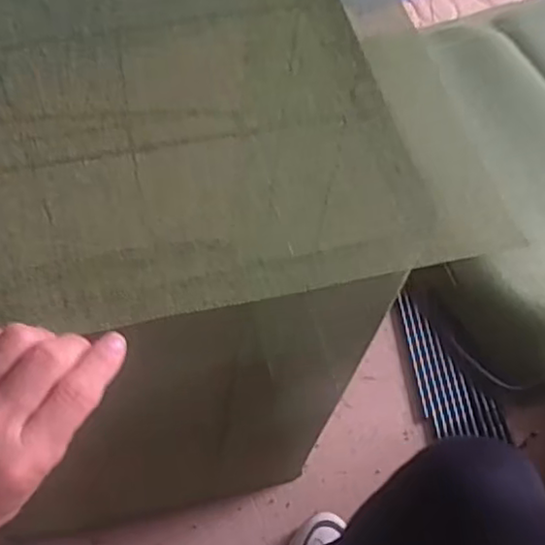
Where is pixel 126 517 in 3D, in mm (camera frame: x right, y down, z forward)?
(-198, 331, 816)

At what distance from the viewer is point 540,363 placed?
94.9 centimetres

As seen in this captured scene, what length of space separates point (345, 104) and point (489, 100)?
0.833 metres

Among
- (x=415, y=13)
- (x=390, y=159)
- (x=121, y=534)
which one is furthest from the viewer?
(x=415, y=13)

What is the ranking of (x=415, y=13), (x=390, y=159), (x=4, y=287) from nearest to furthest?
(x=4, y=287), (x=390, y=159), (x=415, y=13)

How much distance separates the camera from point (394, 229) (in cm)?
39.3

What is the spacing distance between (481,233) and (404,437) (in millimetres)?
335

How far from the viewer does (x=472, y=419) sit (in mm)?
945

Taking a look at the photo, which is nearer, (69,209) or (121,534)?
(69,209)

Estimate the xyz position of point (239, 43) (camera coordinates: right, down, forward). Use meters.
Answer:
(-0.024, -0.151, 0.475)

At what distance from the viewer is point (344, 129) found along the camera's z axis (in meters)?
0.438

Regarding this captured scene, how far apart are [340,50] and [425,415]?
621 millimetres

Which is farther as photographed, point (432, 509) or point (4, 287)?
point (432, 509)

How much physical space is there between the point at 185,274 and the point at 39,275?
0.081 m

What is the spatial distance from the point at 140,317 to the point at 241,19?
0.806 feet

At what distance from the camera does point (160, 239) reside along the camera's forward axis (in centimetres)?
37.9

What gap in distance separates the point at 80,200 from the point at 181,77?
4.65 inches

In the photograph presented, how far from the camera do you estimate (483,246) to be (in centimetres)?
101.6

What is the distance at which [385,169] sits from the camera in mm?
418

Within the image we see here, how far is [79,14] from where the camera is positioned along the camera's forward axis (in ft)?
1.541

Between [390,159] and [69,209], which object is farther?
[390,159]

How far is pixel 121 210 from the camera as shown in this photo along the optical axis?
38.8 cm

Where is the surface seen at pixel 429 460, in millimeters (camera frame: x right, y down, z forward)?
(116, 140, 465)
